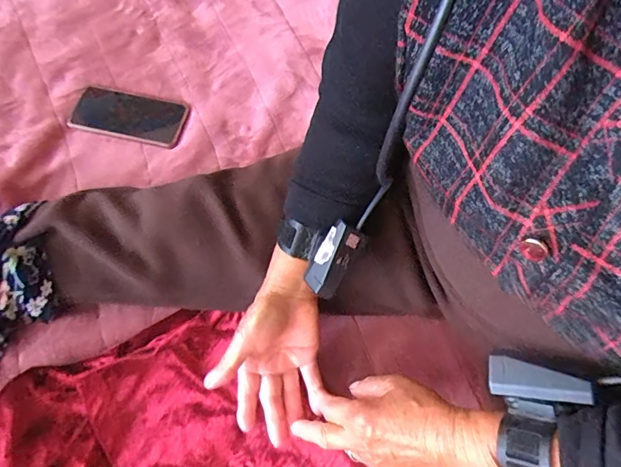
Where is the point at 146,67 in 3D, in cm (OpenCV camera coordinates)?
(-26.4, -26.7, 67.8)

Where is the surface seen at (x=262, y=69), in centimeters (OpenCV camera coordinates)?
(-7.5, -25.9, 66.2)

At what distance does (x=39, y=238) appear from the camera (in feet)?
1.504

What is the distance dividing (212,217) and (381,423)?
264 mm

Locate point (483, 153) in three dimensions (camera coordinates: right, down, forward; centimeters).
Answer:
(9.7, -4.5, 23.6)

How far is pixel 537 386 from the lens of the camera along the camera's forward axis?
0.309m

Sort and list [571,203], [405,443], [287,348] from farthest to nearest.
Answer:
[287,348] → [405,443] → [571,203]

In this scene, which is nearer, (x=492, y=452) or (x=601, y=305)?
(x=601, y=305)

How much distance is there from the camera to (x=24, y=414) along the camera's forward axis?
449 mm

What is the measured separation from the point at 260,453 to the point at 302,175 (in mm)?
304

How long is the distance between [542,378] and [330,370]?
0.778 feet

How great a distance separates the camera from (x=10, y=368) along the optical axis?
0.496m

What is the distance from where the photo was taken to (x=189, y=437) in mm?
463

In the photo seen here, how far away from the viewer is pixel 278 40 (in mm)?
690

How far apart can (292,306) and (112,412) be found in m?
0.241

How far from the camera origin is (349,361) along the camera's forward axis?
491 mm

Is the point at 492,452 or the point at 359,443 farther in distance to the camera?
the point at 359,443

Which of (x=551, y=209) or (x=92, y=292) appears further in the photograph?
(x=92, y=292)

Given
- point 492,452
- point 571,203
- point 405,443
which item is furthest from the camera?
point 405,443

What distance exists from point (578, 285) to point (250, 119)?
0.503 m

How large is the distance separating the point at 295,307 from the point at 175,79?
17.47 inches

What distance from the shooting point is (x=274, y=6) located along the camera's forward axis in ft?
2.355

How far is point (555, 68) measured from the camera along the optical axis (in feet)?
0.617
